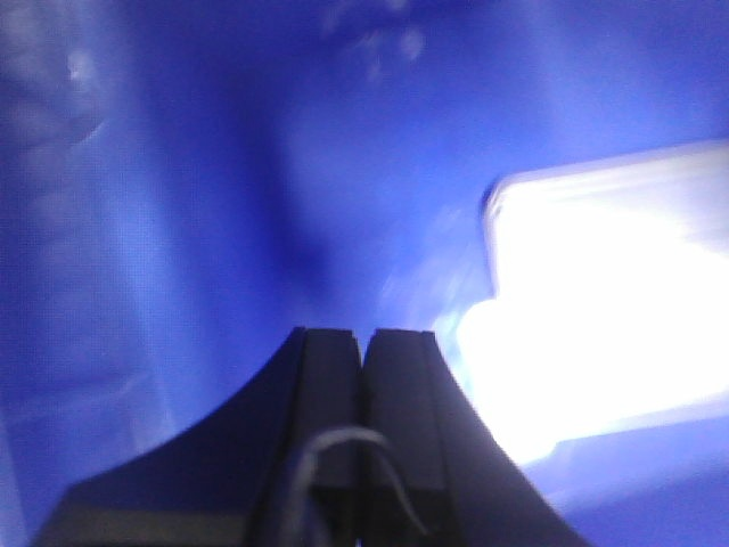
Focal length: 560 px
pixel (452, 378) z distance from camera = 4 inches
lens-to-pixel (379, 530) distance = 3 inches
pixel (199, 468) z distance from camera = 3 inches
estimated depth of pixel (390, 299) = 14 inches
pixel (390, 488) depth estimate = 3 inches
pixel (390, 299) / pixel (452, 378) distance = 10 inches
